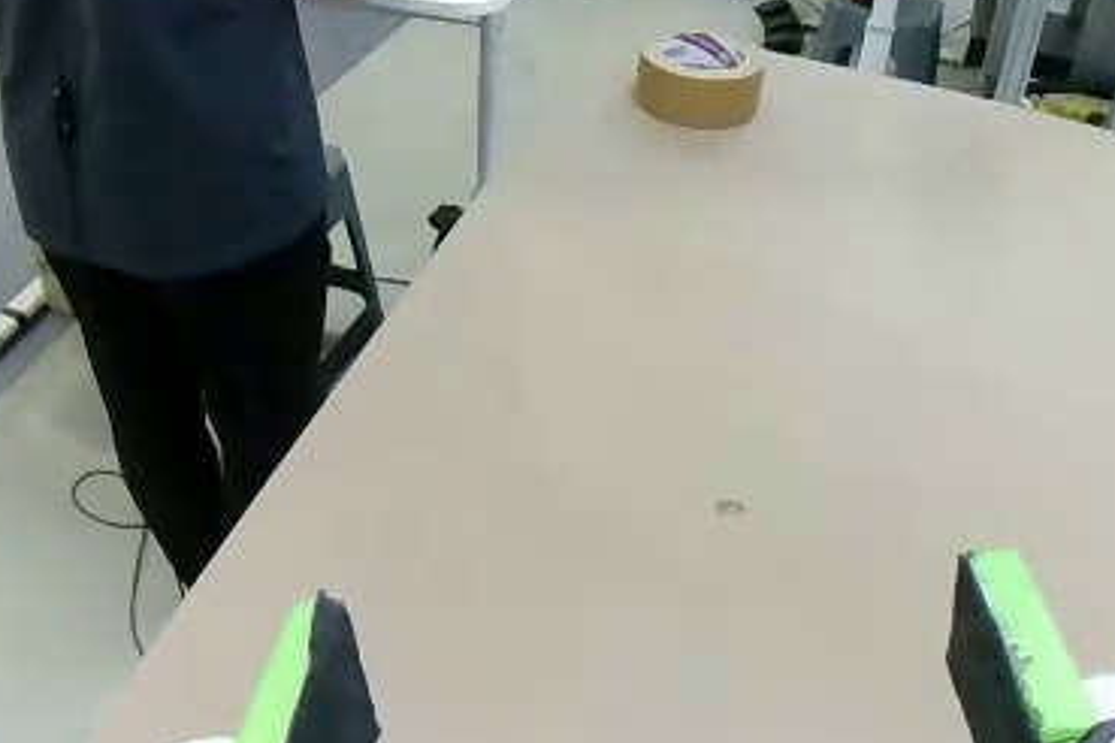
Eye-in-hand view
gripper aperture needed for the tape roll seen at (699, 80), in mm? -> The estimated width of the tape roll seen at (699, 80) is 108mm.
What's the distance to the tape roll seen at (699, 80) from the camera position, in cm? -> The tape roll seen at (699, 80) has a depth from the camera of 89.2cm.
